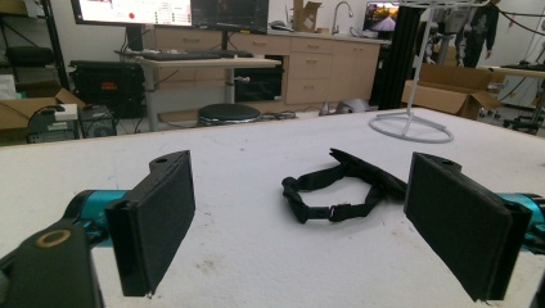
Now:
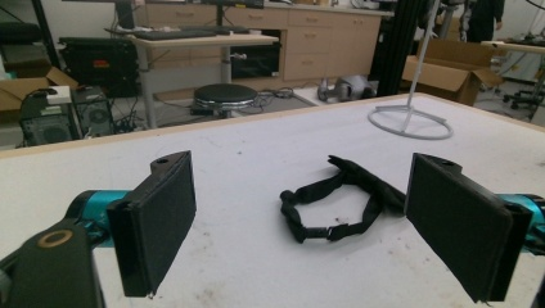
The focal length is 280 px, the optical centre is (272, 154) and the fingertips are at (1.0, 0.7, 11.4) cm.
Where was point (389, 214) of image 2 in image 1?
[392, 201]
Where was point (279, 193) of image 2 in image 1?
[281, 180]
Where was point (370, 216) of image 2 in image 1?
[373, 199]
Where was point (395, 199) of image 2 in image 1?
[397, 185]
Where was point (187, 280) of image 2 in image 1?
[187, 251]
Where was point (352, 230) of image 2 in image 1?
[355, 211]
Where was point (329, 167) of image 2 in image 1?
[331, 162]
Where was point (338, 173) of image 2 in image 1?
[340, 164]
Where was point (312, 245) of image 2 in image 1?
[315, 226]
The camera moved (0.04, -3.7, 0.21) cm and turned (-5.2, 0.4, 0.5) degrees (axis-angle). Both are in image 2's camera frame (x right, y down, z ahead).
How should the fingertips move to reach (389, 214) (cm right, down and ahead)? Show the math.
Match in image 1: (392, 201)
Lens distortion: small
Without the rotation = (392, 201) rotated by (5.2, -0.4, -0.5) degrees = (389, 174)
Disparity in y = 174 - 214 = -40 px
Pixels from centre = 174 - 154 = 20 px
Depth = (focal length × move down - pixels from centre × move ahead) / disparity = (280 × (-3.7) - 20 × 0.21) / (-40) = (-1036 - 4.2) / (-40) = -1040.2 / (-40) = 26.0 cm
Right of the camera = (x - centre x) × depth / focal length = (389 - 272) × 26.0 / 280 = 10.9 cm
Down from the camera = (y - centre y) × depth / focal length = (214 - 154) × 26.0 / 280 = 5.6 cm
From the fingertips = (right, down, depth) - fingertips = (10.9, 5.6, 26.0) - (1.0, 0.7, 11.4) = (9.9, 4.9, 14.6) cm
If I closed now, would that point be between the fingertips? no
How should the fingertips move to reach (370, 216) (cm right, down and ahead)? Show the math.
Match in image 1: (373, 199)
Lens distortion: small
Without the rotation = (373, 199) rotated by (5.2, -0.4, -0.5) degrees = (370, 172)
Disparity in y = 172 - 216 = -44 px
Pixels from centre = 172 - 154 = 18 px
Depth = (focal length × move down - pixels from centre × move ahead) / disparity = (280 × (-3.7) - 18 × 0.21) / (-44) = (-1036 - 3.78) / (-44) = -1039.78 / (-44) = 23.6 cm
Right of the camera = (x - centre x) × depth / focal length = (370 - 272) × 23.6 / 280 = 8.3 cm
Down from the camera = (y - centre y) × depth / focal length = (216 - 154) × 23.6 / 280 = 5.2 cm
From the fingertips = (right, down, depth) - fingertips = (8.3, 5.2, 23.6) - (1.0, 0.7, 11.4) = (7.3, 4.5, 12.2) cm
If I closed now, would that point be between the fingertips? no
